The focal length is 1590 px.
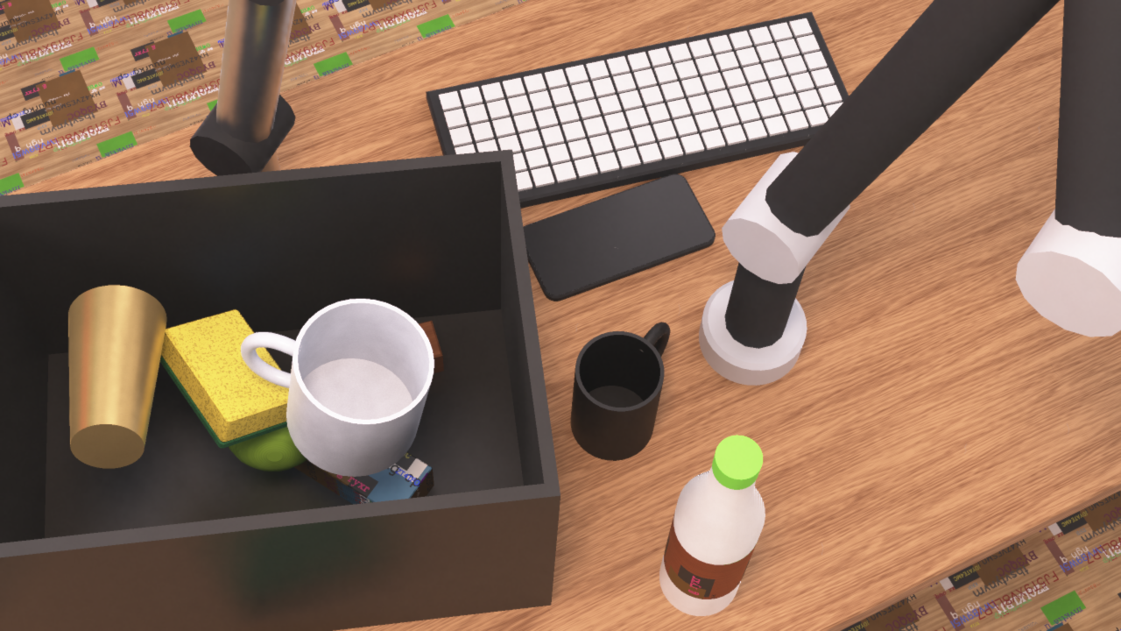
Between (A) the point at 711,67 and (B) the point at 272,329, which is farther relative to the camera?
(A) the point at 711,67

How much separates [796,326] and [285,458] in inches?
16.26

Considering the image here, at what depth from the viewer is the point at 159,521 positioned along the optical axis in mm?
1204

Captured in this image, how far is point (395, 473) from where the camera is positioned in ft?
3.902

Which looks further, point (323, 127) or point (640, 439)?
point (323, 127)

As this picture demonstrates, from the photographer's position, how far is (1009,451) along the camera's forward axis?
1257 millimetres

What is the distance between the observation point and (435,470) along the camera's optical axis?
1.231 m

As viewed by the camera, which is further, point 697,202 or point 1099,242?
point 697,202

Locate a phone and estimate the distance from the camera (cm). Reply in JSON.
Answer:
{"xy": [616, 237], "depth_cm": 132.9}

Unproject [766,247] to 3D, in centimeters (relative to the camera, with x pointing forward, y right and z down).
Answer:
(110.4, 14.3, -4.7)

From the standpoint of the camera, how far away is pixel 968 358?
1.295 meters

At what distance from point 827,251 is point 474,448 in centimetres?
34.5

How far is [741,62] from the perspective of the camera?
4.615 feet

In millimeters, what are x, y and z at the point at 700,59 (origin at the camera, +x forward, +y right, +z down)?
(1407, 123, -226)

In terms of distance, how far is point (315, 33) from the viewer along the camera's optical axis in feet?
7.582

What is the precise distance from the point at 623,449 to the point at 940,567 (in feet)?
0.841

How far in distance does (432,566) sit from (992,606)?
3.515 feet

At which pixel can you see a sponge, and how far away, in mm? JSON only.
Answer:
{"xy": [223, 379], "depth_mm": 1090}

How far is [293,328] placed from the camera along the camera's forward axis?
128.1 cm
